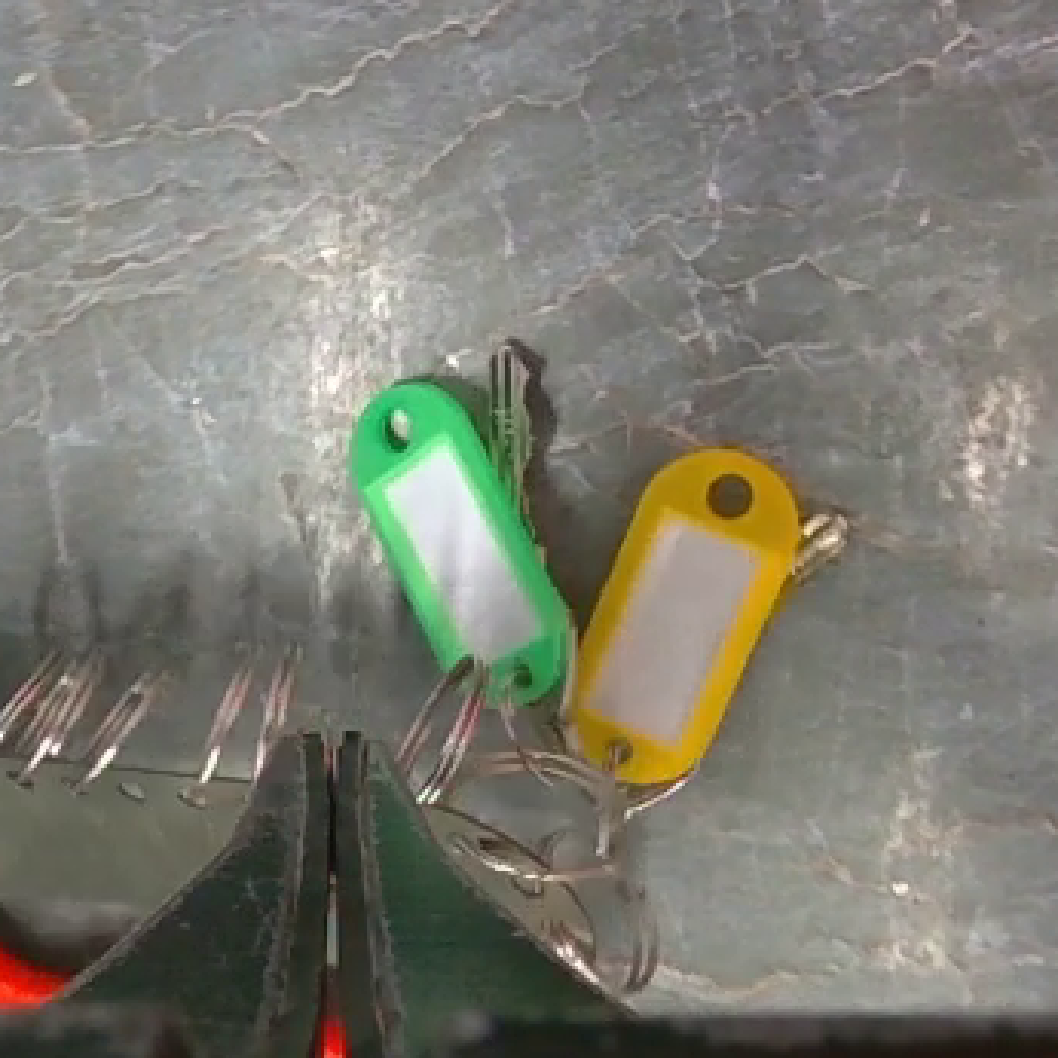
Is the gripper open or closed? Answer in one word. Closed
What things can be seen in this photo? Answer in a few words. Keys, plastic tags, metal rings, gripper
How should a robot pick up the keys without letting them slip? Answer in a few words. Grip a plastic tag firmly
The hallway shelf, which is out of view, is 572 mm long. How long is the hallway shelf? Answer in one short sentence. The hallway shelf is 572 mm long.
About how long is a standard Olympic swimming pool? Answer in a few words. 50 metres long
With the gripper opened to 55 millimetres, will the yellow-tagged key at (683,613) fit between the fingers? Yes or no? Yes.
